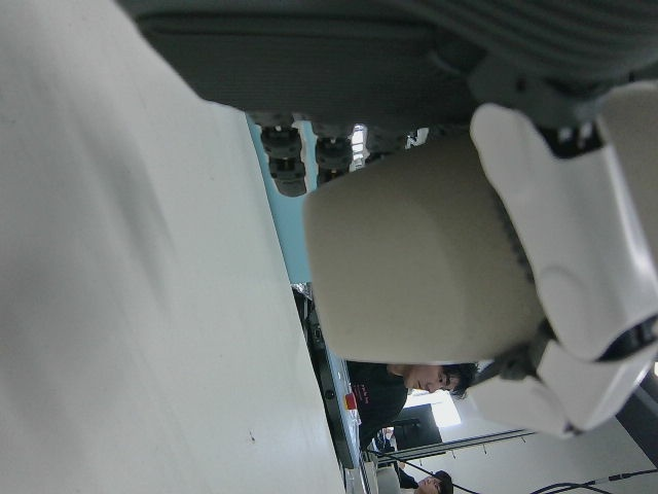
(1) the depth at the spot at 519,203 in mm? Answer in a sentence.
Solution: The distance between the camera and the spot at 519,203 comes out to 81mm.
(2) Which object lies further away from the lens, the spot at 240,407 or the spot at 117,307? Answer in a sentence.
Solution: Of the spot at 240,407 and the spot at 117,307, the more distant from the viewpoint is the spot at 240,407.
(3) in the picture how much farther away the spot at 31,334 is than the spot at 344,201
(in mm) Answer in a sentence.
Solution: The additional distance from the camera to the spot at 31,334, beyond the spot at 344,201, is 39mm.
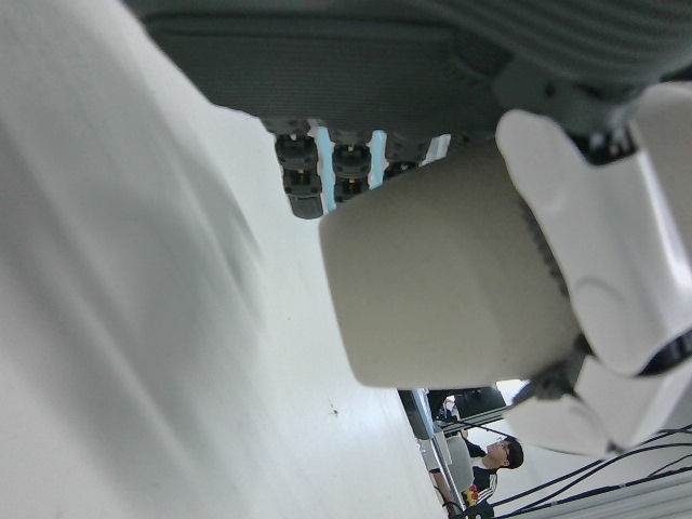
(4) the depth at the spot at 350,354 in mm? Answer in a sentence.
Solution: The distance between the camera and the spot at 350,354 comes out to 123mm.
(5) Which object lies further away from the lens, the spot at 401,500 or the spot at 520,288? Answer in a sentence.
Solution: Of the spot at 401,500 and the spot at 520,288, the more distant from the viewpoint is the spot at 401,500.
